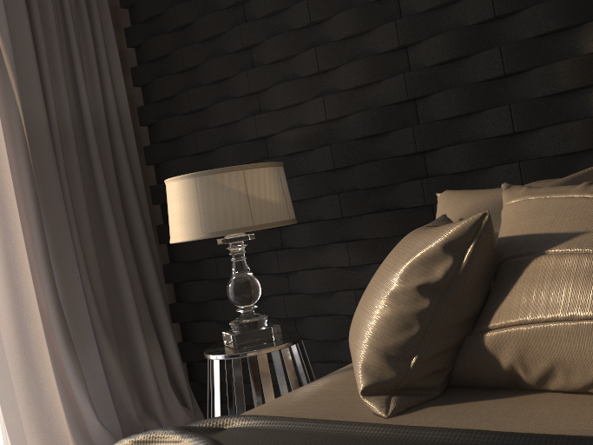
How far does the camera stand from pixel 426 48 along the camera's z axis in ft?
9.00

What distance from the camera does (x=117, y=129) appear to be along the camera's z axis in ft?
12.6

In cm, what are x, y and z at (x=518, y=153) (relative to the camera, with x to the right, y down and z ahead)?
(77, -24, 258)

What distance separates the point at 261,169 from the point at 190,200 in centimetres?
26

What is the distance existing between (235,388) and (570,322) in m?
1.50

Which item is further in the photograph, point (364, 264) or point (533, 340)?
point (364, 264)

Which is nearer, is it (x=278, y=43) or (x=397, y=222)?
(x=397, y=222)

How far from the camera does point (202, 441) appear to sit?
1502 mm

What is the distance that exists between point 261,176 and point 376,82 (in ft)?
2.09

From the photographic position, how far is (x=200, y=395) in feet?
12.6

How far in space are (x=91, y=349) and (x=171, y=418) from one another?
506 mm

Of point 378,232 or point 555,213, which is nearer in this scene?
point 555,213

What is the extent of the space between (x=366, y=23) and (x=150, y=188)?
4.98 ft

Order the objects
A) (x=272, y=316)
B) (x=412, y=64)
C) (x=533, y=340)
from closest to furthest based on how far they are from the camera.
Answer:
(x=533, y=340) < (x=412, y=64) < (x=272, y=316)

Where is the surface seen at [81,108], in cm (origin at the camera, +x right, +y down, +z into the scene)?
(-102, -54, 371)

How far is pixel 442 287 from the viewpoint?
62.0 inches

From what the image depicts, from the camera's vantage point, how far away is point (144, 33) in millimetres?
3807

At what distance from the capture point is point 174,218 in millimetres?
2696

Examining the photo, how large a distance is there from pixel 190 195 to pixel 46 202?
1126mm

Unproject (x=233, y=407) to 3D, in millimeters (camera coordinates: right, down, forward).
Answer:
(-242, 709, 2984)

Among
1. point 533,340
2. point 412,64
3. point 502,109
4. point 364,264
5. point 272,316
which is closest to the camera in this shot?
point 533,340

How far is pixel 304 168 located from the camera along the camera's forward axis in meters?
3.23

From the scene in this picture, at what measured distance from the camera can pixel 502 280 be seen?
157 cm
